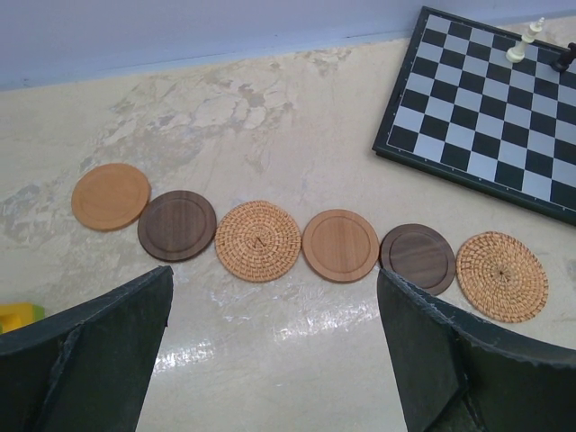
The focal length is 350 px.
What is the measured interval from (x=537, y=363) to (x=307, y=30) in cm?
59.6

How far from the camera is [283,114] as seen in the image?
0.490m

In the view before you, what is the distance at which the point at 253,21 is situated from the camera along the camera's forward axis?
52.2 centimetres

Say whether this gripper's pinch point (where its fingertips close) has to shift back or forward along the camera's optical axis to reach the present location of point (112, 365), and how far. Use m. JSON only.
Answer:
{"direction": "back", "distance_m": 0.051}

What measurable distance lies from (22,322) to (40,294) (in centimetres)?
5.2

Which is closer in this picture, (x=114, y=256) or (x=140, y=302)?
(x=140, y=302)

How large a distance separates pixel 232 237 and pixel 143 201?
0.116m

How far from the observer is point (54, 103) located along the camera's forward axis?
47.7cm

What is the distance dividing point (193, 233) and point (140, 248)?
0.061m

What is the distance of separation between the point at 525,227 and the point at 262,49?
449 mm

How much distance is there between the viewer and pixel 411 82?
502 mm

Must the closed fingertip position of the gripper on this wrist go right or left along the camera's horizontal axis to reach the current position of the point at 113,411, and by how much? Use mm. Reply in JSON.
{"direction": "left", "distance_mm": 43}

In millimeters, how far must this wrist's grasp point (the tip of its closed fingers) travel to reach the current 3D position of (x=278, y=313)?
241

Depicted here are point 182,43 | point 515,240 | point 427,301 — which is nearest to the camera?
point 427,301

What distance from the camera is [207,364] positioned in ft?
1.154

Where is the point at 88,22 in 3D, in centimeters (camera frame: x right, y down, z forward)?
(-27.5, -26.3, 46.4)

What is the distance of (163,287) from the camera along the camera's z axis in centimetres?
13.5

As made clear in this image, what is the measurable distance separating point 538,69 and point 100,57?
25.88 inches

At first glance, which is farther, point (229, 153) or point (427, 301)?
point (229, 153)

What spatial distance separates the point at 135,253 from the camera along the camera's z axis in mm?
395

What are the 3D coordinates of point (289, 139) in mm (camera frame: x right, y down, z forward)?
(-6, -107, 473)

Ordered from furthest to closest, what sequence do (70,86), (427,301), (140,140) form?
(70,86), (140,140), (427,301)

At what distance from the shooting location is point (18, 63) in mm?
492

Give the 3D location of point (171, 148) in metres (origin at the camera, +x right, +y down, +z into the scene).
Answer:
(-0.159, -0.091, 0.456)

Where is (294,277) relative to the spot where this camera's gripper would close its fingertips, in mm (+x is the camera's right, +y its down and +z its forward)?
(9, 41, 246)

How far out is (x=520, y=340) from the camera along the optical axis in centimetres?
7.6

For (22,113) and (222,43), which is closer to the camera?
(22,113)
